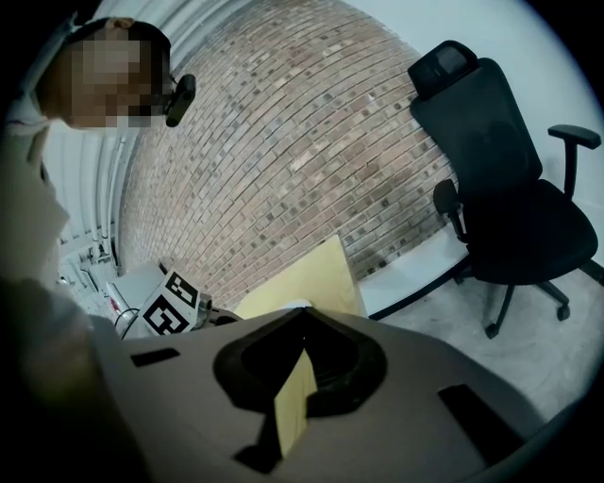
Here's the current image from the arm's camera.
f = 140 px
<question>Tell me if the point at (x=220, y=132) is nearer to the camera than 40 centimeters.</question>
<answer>nope</answer>
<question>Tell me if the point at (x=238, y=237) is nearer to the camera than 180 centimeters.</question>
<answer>yep</answer>
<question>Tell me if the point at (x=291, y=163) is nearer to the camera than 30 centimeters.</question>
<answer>nope</answer>
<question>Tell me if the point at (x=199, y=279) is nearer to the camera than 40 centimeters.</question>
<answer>nope</answer>
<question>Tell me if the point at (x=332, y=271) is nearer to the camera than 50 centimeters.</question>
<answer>yep</answer>
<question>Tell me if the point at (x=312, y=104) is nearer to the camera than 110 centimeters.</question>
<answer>yep</answer>
